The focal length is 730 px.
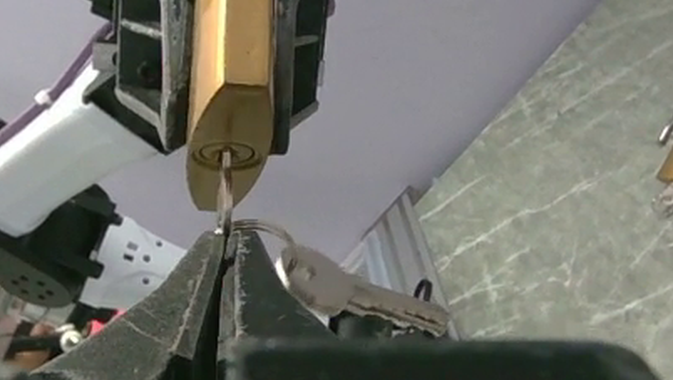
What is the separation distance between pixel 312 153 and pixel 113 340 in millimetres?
787

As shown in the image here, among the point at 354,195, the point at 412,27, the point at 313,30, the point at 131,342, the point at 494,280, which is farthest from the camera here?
the point at 354,195

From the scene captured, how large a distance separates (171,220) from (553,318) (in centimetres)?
47.6

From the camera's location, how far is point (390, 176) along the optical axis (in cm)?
90.1

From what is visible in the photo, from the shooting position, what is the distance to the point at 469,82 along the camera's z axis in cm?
84.2

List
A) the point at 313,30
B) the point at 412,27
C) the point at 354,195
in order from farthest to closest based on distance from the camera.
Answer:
the point at 354,195 → the point at 412,27 → the point at 313,30

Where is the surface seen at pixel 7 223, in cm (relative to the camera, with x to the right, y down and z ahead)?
(-23.3, 2.4, 49.2)

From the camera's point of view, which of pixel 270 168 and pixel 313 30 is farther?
pixel 270 168

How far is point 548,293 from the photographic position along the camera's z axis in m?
0.645

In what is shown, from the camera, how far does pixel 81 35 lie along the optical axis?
798mm

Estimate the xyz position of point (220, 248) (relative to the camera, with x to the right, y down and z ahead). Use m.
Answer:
(-0.021, 0.010, 0.130)

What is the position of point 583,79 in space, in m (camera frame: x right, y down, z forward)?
(0.241, -0.110, 0.741)

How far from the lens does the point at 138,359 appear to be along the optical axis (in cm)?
8.0

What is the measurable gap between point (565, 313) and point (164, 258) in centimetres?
32.7

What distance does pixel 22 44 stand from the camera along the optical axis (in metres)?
0.798

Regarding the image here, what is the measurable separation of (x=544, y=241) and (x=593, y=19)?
0.837ft

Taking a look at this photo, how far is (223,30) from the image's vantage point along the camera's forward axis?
13.2 centimetres

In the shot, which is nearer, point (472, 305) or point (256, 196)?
point (472, 305)

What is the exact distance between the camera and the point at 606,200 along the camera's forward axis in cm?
63.9

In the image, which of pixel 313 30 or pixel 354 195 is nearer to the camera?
pixel 313 30

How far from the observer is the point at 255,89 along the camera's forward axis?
5.18 inches
